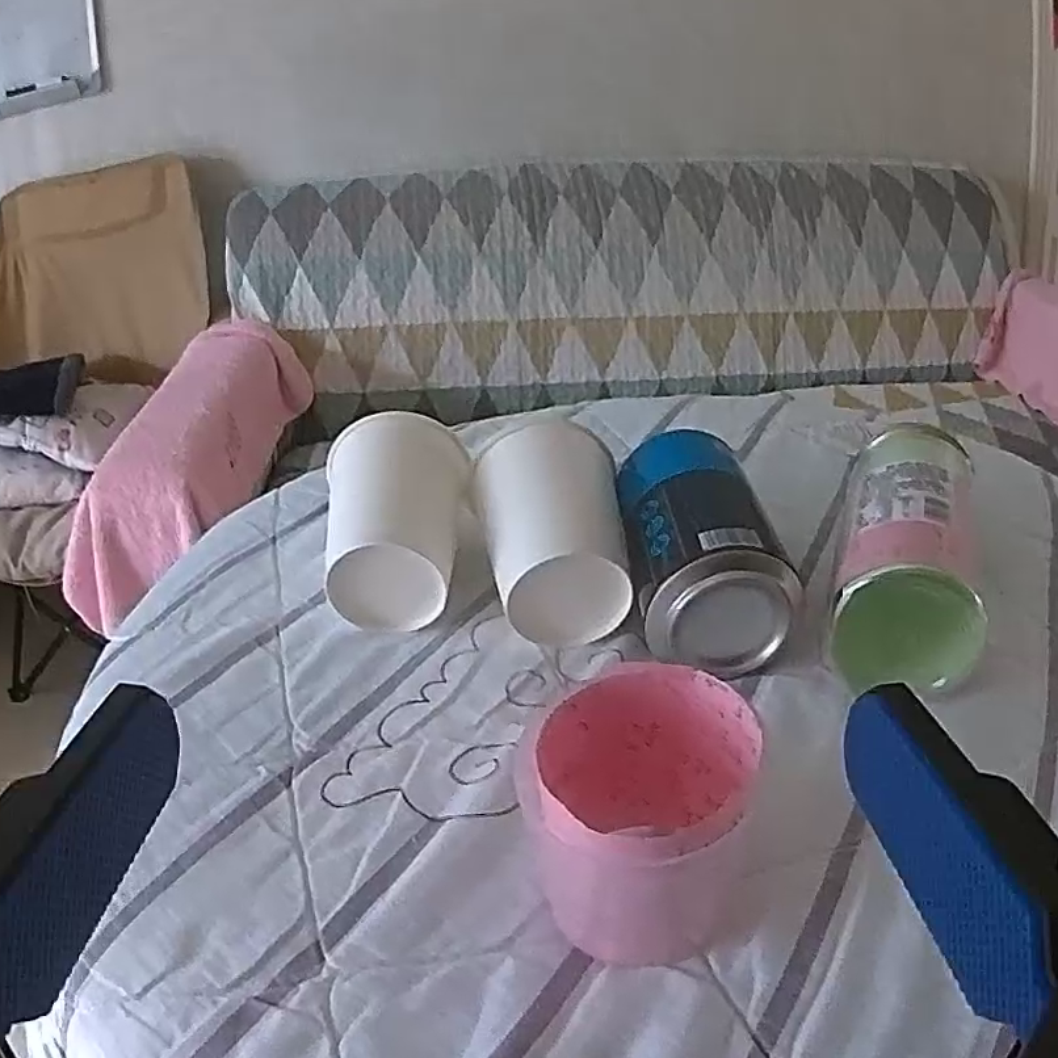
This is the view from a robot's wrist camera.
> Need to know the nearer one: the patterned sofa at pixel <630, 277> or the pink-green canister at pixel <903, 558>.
The pink-green canister, by the look of it.
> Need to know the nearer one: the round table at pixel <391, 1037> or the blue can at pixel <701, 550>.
The round table, by the look of it.
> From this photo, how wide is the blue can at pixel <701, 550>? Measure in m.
About 0.057 m, judging by the image.
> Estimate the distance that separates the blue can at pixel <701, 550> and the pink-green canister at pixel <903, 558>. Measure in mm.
It's about 76 mm.
